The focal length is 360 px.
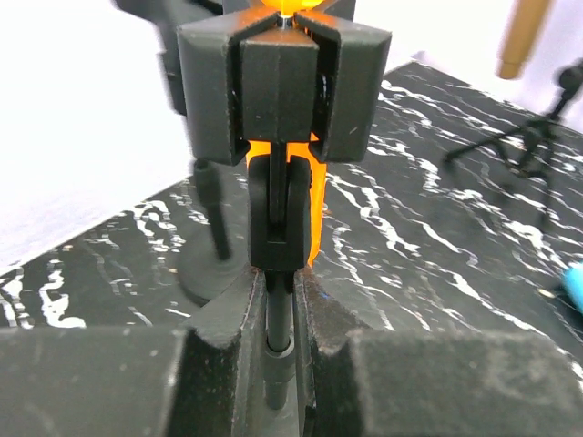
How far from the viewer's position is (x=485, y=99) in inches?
24.32

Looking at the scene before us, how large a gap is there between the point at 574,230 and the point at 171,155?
51.1 centimetres

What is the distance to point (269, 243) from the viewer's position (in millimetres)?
111

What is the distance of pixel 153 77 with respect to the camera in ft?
1.26

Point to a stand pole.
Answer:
(279, 364)

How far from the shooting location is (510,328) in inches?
13.92

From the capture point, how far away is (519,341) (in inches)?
1.31

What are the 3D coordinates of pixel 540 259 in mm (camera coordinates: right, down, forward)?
(294, 44, 405)

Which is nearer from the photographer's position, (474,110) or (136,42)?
(136,42)

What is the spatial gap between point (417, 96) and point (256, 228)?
23.97 inches

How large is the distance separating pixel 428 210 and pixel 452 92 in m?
0.30

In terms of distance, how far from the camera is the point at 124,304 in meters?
0.37

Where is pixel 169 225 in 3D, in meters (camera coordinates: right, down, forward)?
(-0.141, 0.005, 0.437)

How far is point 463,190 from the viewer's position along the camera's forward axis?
47.5cm

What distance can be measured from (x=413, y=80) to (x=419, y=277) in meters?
0.43

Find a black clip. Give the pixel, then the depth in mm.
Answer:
(282, 82), 68 mm

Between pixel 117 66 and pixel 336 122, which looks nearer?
pixel 336 122

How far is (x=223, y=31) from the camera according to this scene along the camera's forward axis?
2.55 inches

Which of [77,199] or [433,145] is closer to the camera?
[77,199]
